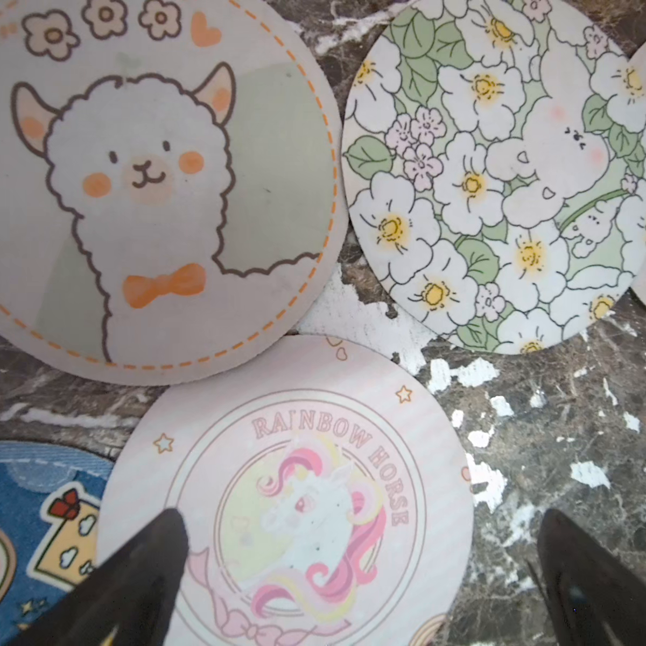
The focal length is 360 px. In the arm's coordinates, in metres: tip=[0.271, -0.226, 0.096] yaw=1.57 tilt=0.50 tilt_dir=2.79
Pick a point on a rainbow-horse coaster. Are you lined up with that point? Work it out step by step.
Rainbow-horse coaster: pixel (301, 441)
Where the gripper would land: (331, 431)
Offset right in the picture ≈ -0.015 m
Offset up in the picture ≈ -0.004 m
Picture right, in the arm's axes = (cos(yaw), sin(yaw)) = (cos(1.57), sin(1.57)) = (0.001, 1.000)
Picture up, in the arm's axes = (-sin(yaw), cos(yaw)) = (-1.000, 0.001)
Move = offset right × picture right + offset up × picture up = -0.015 × (0.001, 1.000) + (-0.004) × (-1.000, 0.001) = (0.004, -0.015) m
New position = tip + move = (0.271, -0.226) + (0.004, -0.015) = (0.275, -0.241) m
Distance to move = √(0.004² + (-0.015)²) = 0.016 m
Lined up (within 0.02 m)? 0.016 < 0.02, so yes
